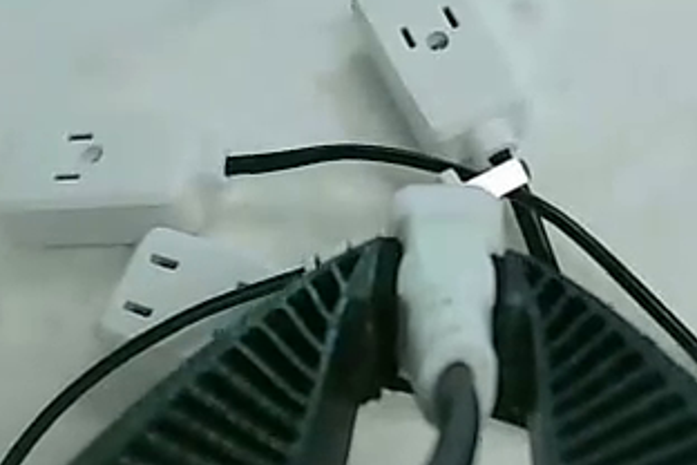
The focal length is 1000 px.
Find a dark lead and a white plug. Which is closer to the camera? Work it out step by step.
Dark lead: at (637, 287), depth ≈ 22.8 cm
White plug: at (447, 222), depth ≈ 14.3 cm
Comparison: 14.3 < 22.8
Closer: white plug
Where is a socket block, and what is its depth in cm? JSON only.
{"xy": [432, 41], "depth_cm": 25.5}
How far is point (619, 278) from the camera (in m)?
0.230
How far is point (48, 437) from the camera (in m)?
0.228
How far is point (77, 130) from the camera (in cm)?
26.1
